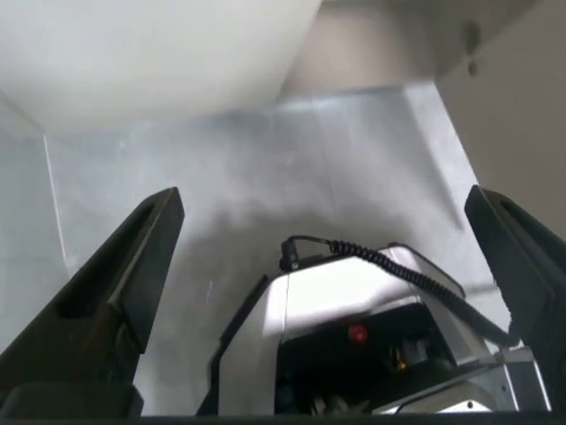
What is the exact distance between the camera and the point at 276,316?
561 mm

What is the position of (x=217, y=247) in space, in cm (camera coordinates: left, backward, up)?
(12.4, -74.3, -6.7)

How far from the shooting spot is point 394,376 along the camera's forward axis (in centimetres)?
56.5

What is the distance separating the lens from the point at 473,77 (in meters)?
0.738

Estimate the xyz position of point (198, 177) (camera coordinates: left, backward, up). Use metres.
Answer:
(0.159, -0.739, 0.066)

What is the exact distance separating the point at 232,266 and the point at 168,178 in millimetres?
204

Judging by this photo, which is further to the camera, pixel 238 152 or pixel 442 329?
pixel 238 152

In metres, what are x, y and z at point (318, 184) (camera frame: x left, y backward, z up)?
(-0.075, -0.798, 0.057)

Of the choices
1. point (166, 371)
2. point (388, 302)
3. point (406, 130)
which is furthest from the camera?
point (406, 130)

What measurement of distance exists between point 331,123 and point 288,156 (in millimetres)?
122

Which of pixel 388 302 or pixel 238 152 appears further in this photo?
pixel 238 152

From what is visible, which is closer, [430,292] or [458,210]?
[430,292]

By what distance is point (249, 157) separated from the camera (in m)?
0.767

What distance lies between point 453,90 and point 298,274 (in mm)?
530

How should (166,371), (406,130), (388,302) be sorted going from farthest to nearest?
(406,130) > (166,371) > (388,302)

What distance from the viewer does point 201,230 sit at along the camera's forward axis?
2.410ft

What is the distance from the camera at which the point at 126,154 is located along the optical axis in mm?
711

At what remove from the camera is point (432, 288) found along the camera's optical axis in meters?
0.603

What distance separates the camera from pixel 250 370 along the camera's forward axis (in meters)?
0.551

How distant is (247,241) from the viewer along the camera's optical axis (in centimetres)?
75.7

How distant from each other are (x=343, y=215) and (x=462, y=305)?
295 millimetres

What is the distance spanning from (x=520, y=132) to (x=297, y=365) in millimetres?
561

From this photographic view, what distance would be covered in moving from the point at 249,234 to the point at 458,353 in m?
0.423
